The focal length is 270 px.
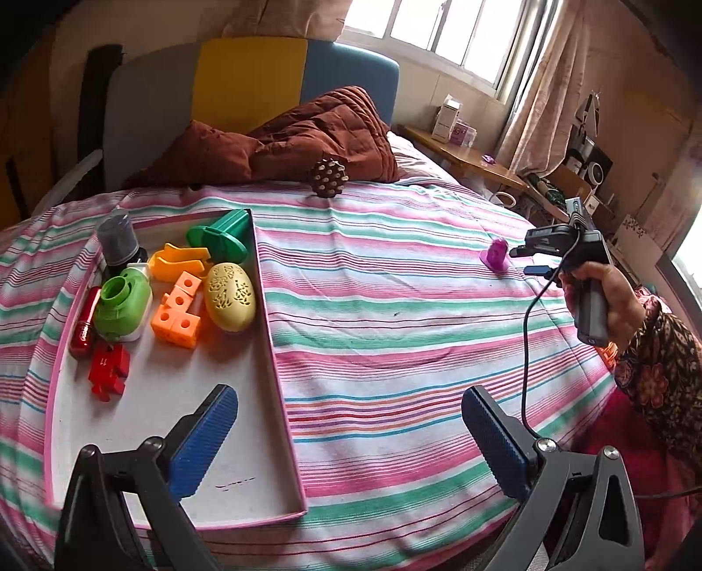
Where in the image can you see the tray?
[276,396]

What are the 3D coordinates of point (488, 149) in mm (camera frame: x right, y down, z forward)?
(901, -1019, 1350)

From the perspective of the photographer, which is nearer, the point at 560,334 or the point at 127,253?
the point at 127,253

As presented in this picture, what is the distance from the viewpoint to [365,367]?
21.9cm

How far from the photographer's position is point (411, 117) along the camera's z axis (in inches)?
44.25

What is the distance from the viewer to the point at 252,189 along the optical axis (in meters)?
0.38

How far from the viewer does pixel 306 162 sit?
1.328 feet

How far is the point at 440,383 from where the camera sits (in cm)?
22.4

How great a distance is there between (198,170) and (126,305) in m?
0.29

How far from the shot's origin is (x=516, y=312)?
33.1 centimetres

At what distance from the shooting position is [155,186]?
341mm

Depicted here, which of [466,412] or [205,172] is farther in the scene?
[205,172]

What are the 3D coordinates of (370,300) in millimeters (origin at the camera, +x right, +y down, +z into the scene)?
(23, -7, 277)

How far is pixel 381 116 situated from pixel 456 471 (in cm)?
109.7

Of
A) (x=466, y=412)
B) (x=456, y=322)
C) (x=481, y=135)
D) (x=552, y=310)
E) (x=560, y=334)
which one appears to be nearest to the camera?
(x=466, y=412)

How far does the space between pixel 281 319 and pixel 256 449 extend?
0.11 m

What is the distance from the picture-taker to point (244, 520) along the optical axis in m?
0.12

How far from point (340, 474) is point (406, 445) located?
5.5cm
